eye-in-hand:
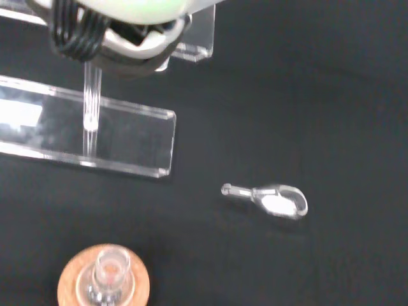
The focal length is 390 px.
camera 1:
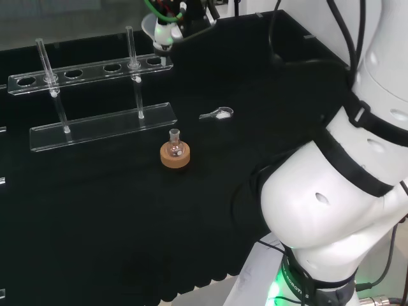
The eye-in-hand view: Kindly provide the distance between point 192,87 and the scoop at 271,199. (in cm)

Close to 19.5 cm.

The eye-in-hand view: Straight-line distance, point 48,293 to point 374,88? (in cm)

They're about 57.1 cm apart.

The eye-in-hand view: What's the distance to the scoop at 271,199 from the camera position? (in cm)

Roughly 46.5 cm.

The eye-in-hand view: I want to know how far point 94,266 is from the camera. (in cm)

33.5 cm or so.

